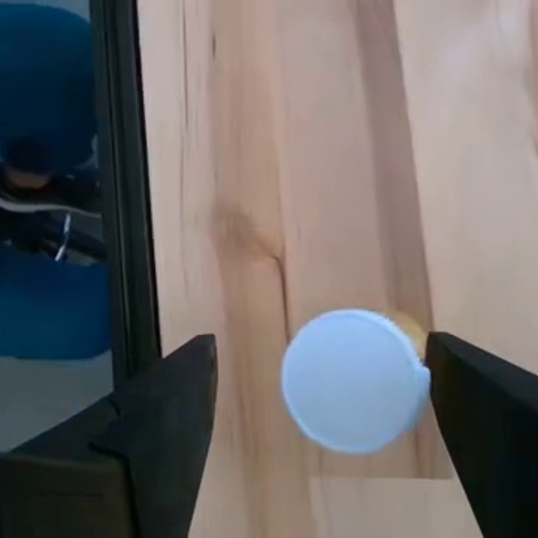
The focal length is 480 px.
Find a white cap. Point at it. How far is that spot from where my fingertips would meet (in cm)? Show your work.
Where the fingertips would meet: at (330, 351), depth ≈ 10.9 cm
White cap: at (354, 375), depth ≈ 9.0 cm
Forward = object depth - fingertip depth = 9.0 - 10.9 = -1.9 cm
Right of the fingertips ≈ 0.3 cm
Down from the fingertips ≈ 0.1 cm
Distance = √(forward² + right² + down²) = √((-1.9)² + 0.3² + 0.1²) = 1.9 cm
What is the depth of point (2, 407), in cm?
113.0
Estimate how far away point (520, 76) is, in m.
0.141
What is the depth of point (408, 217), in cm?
15.0
